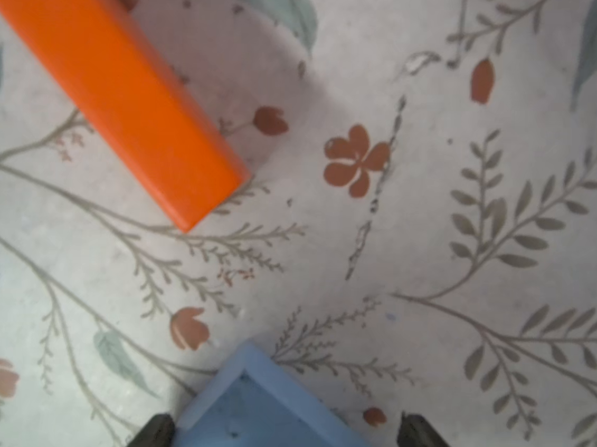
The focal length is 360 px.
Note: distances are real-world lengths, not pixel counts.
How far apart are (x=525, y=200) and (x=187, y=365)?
0.332ft

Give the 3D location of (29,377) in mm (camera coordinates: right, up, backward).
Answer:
(-73, -39, -92)

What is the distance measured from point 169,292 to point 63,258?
0.091ft

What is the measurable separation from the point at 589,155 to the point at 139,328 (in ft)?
0.421

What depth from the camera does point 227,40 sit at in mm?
85

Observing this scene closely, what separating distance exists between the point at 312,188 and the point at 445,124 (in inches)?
1.47

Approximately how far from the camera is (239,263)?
0.093 m

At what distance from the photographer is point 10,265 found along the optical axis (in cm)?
8.8

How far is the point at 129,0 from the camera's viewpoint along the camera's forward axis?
0.082 m

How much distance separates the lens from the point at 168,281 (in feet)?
0.302

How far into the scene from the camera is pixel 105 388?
0.310ft

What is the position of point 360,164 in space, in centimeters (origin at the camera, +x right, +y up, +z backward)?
(1.6, 1.4, -9.2)

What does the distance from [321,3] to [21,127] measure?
77 mm

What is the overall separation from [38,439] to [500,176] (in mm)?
143

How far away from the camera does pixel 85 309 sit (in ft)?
0.299

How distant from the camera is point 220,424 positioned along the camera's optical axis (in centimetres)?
8.5

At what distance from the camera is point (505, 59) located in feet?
0.303

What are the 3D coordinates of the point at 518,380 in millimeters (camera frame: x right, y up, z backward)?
(65, -44, -105)
